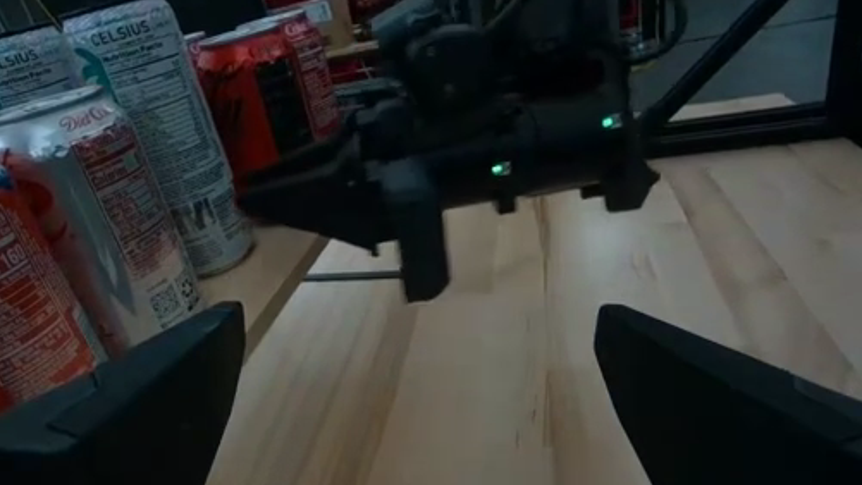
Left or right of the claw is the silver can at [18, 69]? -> left
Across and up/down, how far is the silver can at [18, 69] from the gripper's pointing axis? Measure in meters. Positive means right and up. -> -0.205, 0.038
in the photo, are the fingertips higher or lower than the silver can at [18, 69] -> Lower
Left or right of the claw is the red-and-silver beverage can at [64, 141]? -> left
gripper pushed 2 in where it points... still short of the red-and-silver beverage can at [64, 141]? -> Yep
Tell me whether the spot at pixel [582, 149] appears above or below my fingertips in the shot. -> Above
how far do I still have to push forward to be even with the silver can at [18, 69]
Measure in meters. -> 0.214
